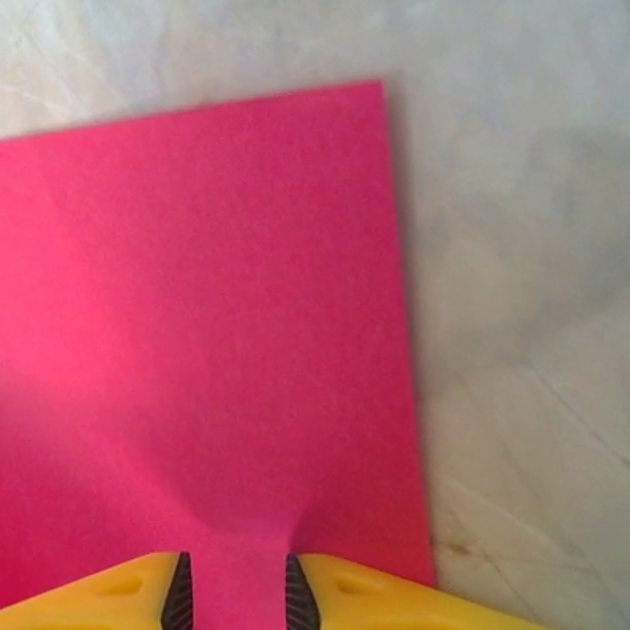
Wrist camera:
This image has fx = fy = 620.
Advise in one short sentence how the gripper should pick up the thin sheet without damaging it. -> Pinch it gently at an edge and lift slowly so it doesn't crease or tear.
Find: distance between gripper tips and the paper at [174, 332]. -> That's about 3.9 cm.
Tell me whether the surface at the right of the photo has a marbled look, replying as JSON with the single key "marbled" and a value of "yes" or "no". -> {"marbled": "yes"}
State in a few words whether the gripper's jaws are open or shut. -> Open
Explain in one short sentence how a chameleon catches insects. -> A chameleon shoots out its long, sticky tongue to catch insects.
